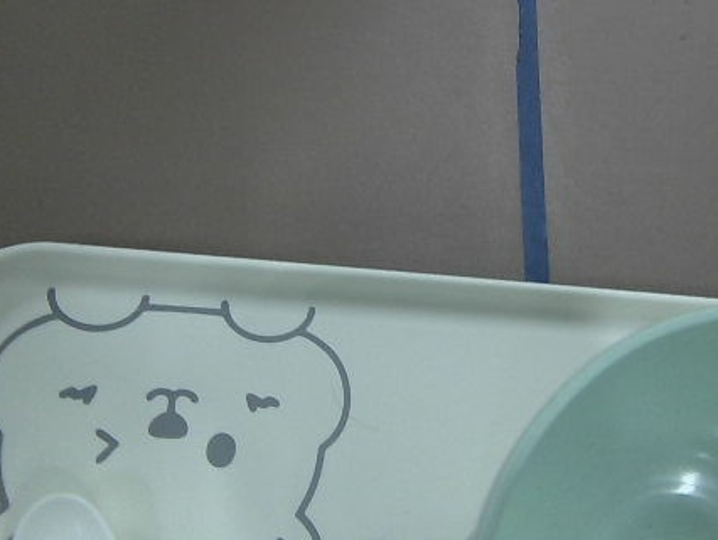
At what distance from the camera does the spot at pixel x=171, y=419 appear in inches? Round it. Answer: 10
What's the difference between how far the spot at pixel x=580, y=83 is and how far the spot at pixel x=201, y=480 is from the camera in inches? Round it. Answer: 3
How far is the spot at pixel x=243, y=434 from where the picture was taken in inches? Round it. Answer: 10
